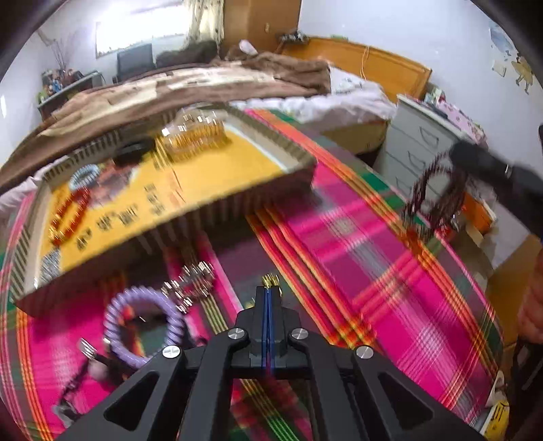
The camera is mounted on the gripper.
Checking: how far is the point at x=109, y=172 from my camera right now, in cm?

20.1

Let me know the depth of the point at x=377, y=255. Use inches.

6.6

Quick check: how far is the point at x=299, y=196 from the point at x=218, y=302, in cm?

12.7

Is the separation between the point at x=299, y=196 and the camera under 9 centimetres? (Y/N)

N.

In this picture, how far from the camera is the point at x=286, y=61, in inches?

41.6

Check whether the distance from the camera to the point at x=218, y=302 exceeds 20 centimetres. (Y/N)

N.

